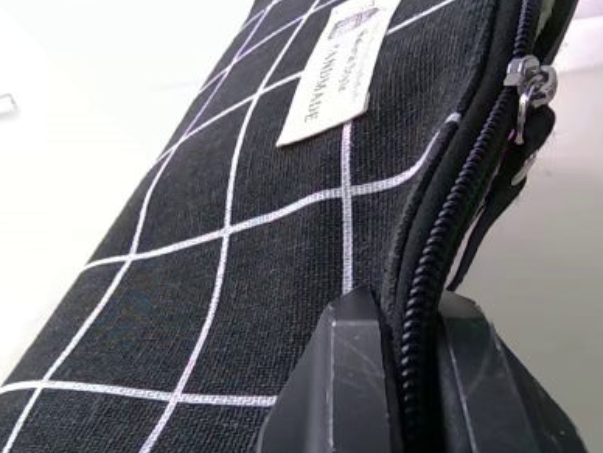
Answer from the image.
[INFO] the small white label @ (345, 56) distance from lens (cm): 15.6
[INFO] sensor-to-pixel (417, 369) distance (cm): 7.2
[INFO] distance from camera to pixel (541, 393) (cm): 6.5
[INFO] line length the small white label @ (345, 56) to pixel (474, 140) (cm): 6.8
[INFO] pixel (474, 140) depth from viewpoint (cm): 9.7
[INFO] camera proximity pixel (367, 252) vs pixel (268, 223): pixel (367, 252)
